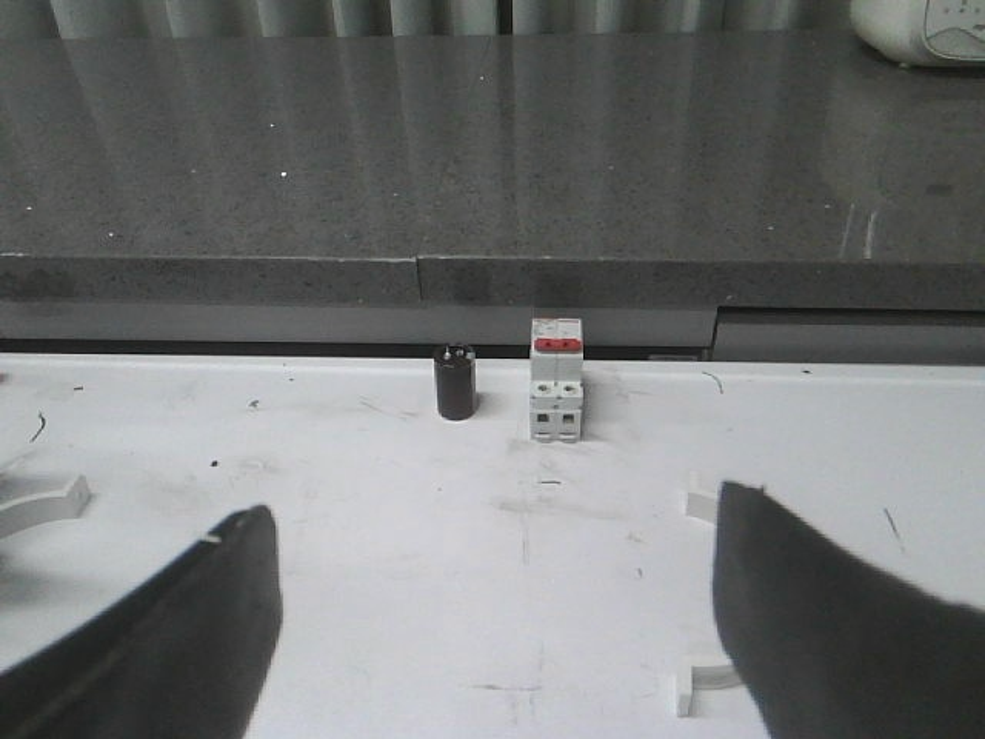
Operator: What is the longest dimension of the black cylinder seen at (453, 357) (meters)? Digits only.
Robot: 0.056
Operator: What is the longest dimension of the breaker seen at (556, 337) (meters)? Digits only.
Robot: 0.083
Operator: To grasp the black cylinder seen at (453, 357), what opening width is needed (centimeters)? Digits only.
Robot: 2.7
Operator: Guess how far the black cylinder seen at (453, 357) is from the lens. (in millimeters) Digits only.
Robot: 529
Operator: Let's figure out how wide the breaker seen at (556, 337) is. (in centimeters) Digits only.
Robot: 3.3
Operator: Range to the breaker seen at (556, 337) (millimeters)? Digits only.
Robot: 509
